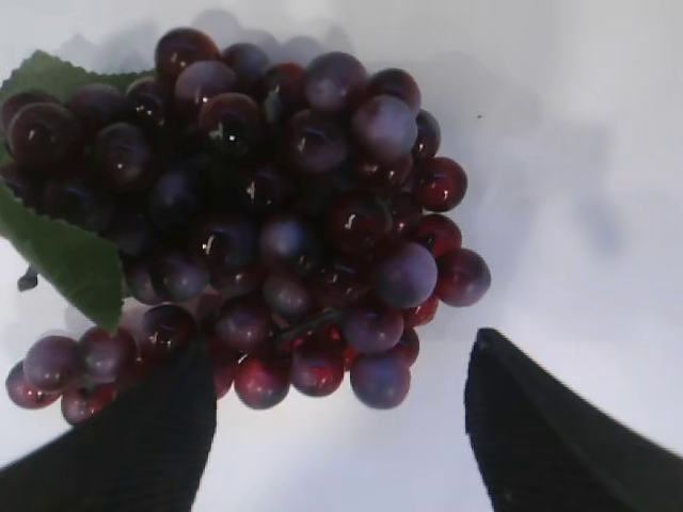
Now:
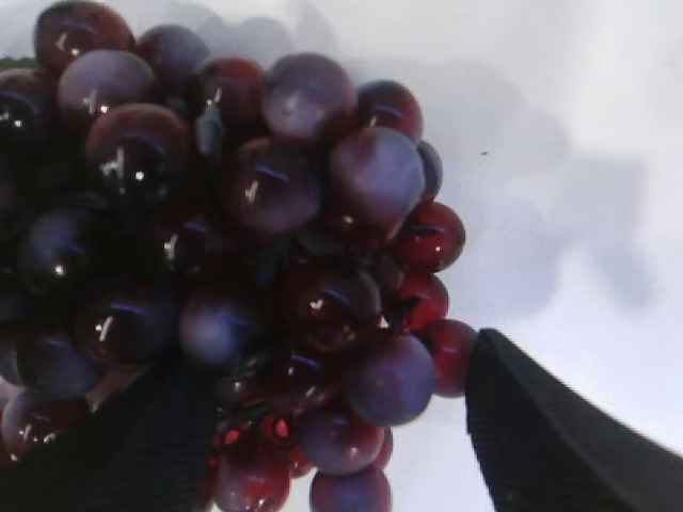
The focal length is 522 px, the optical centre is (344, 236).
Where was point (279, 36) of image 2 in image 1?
[314, 47]
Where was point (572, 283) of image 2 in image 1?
[557, 225]
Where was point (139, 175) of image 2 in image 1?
[231, 138]
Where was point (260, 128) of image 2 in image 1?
[305, 105]
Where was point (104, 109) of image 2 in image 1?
[204, 99]
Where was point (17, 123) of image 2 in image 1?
[149, 112]
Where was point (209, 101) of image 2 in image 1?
[272, 92]
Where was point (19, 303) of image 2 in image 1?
[149, 236]
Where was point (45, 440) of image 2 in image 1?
[168, 342]
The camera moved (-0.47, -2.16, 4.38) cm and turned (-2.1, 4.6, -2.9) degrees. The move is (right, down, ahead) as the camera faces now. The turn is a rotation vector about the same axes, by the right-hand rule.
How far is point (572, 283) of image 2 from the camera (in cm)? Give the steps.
In image 1: (557, 225)
Lens distortion: small
Without the rotation = (557, 225) rotated by (2.1, -4.6, 2.9) degrees = (511, 216)
Disparity in y = 216 - 283 = -67 px
Pixels from centre = 216 - 236 = -20 px
Depth = (focal length × move down - pixels from centre × move ahead) / disparity = (522 × (-2.16) - (-20) × 4.38) / (-67) = (-1127.52 - (-87.6)) / (-67) = -1039.92 / (-67) = 15.5 cm
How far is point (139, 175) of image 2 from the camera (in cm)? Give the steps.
In image 1: (231, 138)
Lens distortion: small
Without the rotation = (231, 138) rotated by (2.1, -4.6, 2.9) degrees = (191, 109)
Disparity in y = 109 - 175 = -66 px
Pixels from centre = 109 - 236 = -127 px
Depth = (focal length × move down - pixels from centre × move ahead) / disparity = (522 × (-2.16) - (-127) × 4.38) / (-66) = (-1127.52 - (-556.26)) / (-66) = -571.26 / (-66) = 8.7 cm
